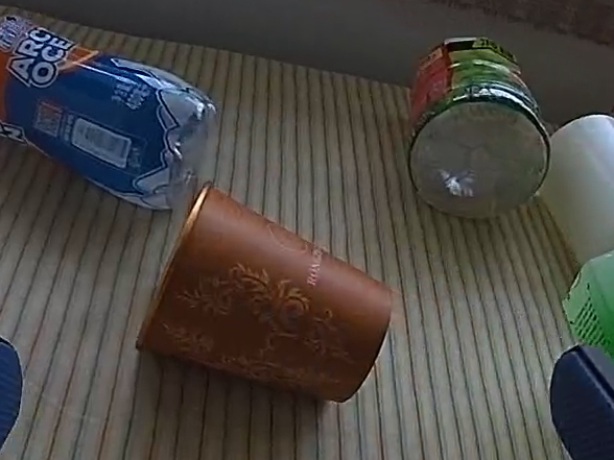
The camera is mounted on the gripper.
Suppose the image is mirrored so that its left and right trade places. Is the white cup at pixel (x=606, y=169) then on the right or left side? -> Left.
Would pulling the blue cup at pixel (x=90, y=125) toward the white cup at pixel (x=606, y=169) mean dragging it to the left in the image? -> No.
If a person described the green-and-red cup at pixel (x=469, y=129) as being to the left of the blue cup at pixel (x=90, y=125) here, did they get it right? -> No.
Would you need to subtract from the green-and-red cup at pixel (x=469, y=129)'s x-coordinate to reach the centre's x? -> Yes.
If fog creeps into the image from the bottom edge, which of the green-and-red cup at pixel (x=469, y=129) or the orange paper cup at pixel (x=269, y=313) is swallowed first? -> The orange paper cup.
